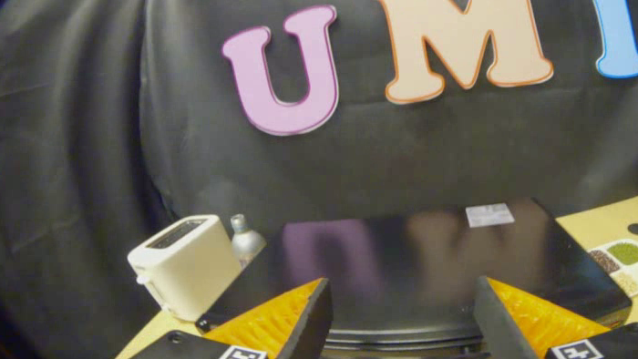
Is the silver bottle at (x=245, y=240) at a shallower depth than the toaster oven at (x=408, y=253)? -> no
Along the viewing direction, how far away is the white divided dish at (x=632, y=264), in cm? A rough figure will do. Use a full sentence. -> The distance from the camera to the white divided dish at (x=632, y=264) is 27 cm.
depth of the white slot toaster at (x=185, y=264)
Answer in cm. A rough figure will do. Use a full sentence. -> Measured from the camera, the white slot toaster at (x=185, y=264) is 49 cm away.
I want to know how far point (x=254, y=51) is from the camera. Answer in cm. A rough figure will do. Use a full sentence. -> Measured from the camera, point (x=254, y=51) is 65 cm away.
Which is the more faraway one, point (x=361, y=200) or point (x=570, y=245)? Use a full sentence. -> For point (x=361, y=200) versus point (x=570, y=245), the deeper object is point (x=361, y=200).
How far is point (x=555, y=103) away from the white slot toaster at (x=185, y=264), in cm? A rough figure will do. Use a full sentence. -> Point (x=555, y=103) and the white slot toaster at (x=185, y=264) sit about 83 cm from each other.
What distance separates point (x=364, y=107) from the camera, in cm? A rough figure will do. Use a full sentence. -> The z-distance from the camera to point (x=364, y=107) is 61 cm.
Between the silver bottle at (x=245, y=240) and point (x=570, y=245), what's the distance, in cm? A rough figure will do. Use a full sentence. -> The direct distance between the silver bottle at (x=245, y=240) and point (x=570, y=245) works out to 47 cm.
